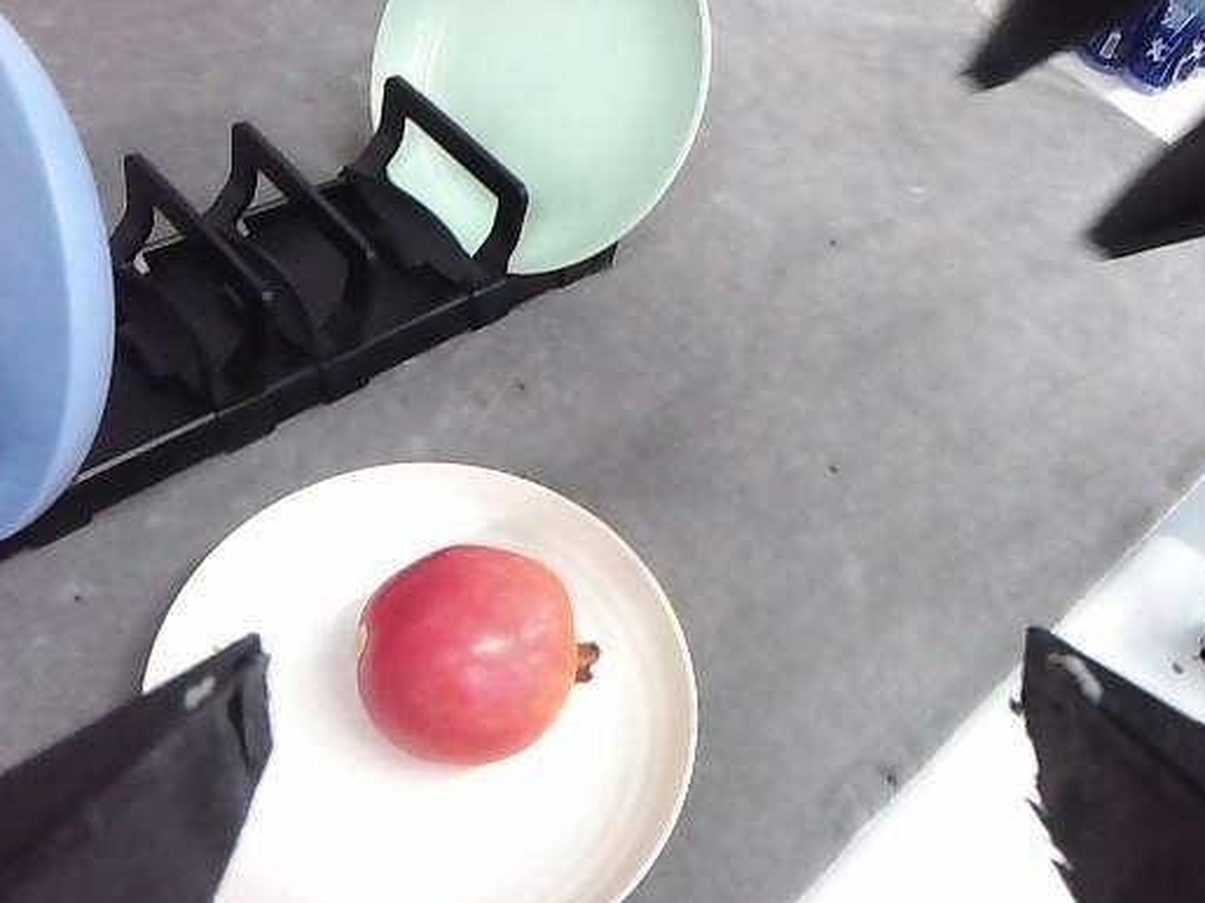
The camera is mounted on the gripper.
**To keep a napkin apart from the black rack near (267, 309), which side of the photo, left or right, should it be placed on?**
right

**To centre the black rack near (267, 309) in the next shot, should the wrist yaw left or right?**
left

